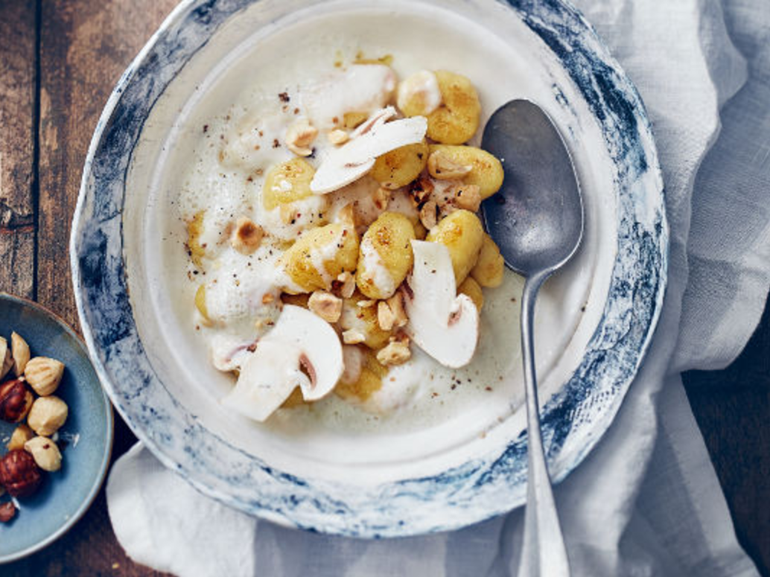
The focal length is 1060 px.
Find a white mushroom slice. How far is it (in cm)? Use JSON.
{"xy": [439, 307], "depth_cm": 38.0}
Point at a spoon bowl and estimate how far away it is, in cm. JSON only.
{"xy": [532, 190], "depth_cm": 39.4}
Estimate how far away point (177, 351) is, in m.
0.408
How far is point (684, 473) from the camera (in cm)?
40.8
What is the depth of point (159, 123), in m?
0.403
